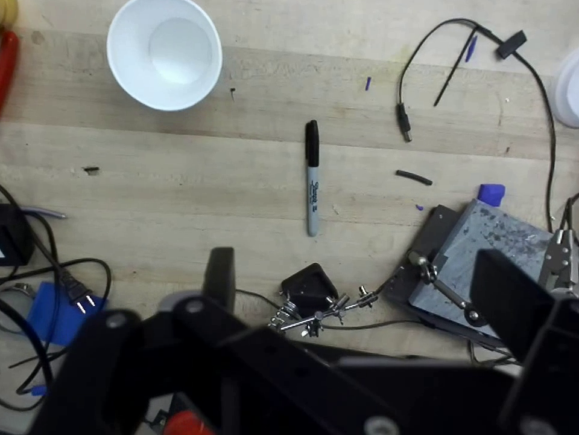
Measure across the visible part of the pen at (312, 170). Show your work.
True span ≈ 13.5 cm
Edges: (312, 120), (312, 236)
Apparent span = 236 − 120 = 116 px
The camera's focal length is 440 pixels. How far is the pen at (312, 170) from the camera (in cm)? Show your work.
Depth = focal length × true span / apparent span = 440 × 13.5 / 116 = 51.2 cm
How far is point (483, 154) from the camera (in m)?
0.510
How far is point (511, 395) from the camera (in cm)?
7.9
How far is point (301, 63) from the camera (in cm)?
45.9
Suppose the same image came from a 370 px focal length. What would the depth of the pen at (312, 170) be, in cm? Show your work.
Depth = focal length × true span / apparent span = 370 × 13.5 / 116 = 43.1 cm
